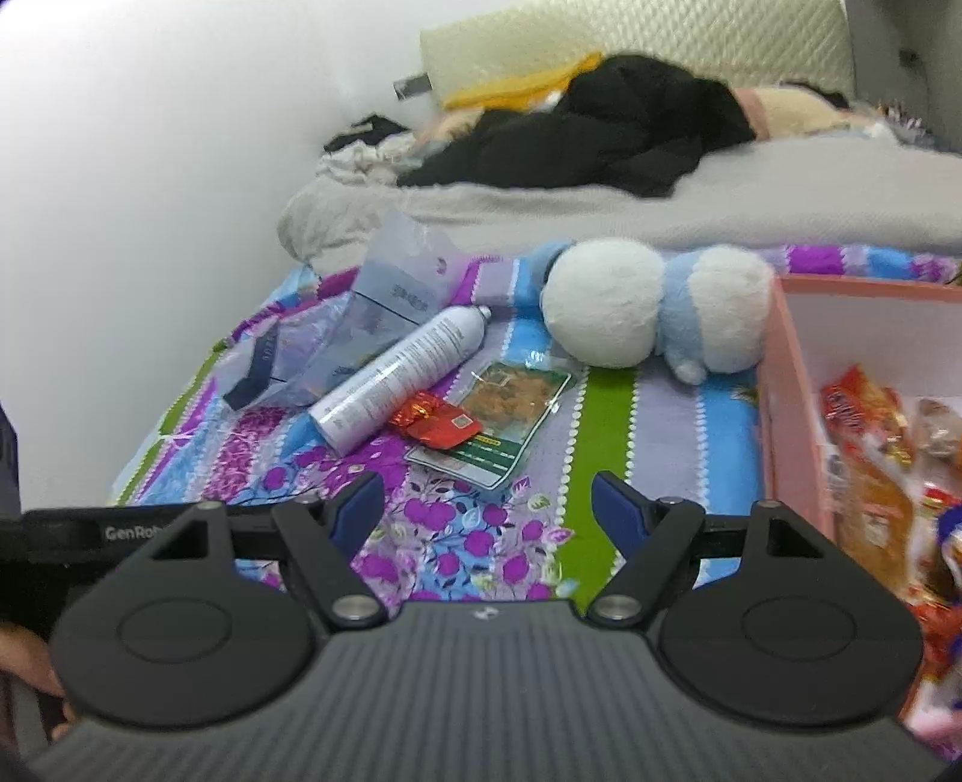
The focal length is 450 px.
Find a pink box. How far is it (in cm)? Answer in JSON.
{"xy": [827, 324], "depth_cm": 28.0}
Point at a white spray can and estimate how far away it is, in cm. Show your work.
Location: (409, 367)
Edge pixels: (388, 351), (419, 390)
Size in pixels = sqrt((419 - 388)^2 + (390 - 351)^2) = 50 px
True size: about 5.2 cm
Distance from the camera = focal length * true size / size in pixels = 450 * 5.2 / 50 = 46.8 cm
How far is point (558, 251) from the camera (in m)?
0.452
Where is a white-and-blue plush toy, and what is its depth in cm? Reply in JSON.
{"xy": [616, 302], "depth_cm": 37.1}
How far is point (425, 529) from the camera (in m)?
0.337
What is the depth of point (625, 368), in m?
0.418
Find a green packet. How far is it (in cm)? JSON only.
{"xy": [509, 397], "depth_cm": 41.4}
